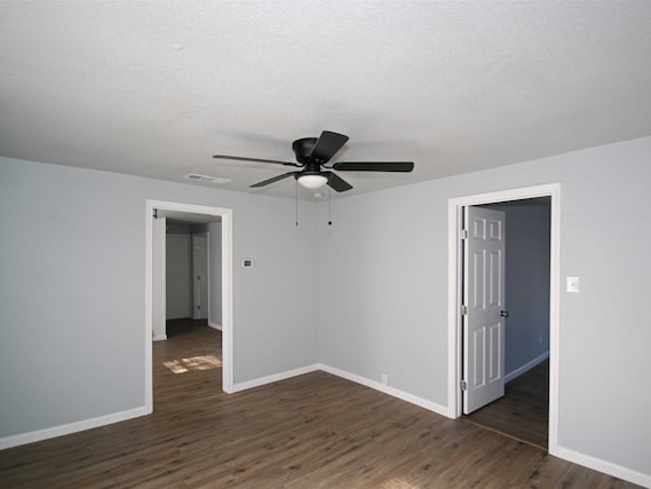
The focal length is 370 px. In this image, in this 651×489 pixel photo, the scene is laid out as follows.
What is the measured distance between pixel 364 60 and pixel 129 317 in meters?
3.32

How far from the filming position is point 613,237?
2826 millimetres

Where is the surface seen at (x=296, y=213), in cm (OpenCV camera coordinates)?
(-40, -43, 512)

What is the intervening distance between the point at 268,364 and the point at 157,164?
2856 millimetres

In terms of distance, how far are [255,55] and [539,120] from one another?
177cm

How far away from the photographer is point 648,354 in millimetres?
2667

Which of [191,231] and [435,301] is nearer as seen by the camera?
[435,301]

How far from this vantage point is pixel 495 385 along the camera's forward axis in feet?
14.1

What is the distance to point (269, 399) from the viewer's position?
422 centimetres

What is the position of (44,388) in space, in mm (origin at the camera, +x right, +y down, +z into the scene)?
(-2476, 1268, 3149)

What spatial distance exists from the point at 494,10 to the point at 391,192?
313 cm

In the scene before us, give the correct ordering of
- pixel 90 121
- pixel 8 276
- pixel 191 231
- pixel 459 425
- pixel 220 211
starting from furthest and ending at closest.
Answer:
pixel 191 231 → pixel 220 211 → pixel 459 425 → pixel 8 276 → pixel 90 121

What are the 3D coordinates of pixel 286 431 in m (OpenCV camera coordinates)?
(-0.37, 1.75, 3.46)

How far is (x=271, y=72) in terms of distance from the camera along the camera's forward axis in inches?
65.7

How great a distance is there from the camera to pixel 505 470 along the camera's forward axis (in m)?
2.88

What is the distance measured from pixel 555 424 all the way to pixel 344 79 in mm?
3147

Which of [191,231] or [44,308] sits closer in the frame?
[44,308]

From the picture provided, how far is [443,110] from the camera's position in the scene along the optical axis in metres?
2.13

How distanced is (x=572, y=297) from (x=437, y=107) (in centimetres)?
200

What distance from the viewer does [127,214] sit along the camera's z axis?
3.64m

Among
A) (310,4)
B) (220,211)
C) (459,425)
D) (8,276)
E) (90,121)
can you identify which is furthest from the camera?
(220,211)

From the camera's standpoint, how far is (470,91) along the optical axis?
1.89m

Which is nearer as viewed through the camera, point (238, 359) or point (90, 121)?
point (90, 121)
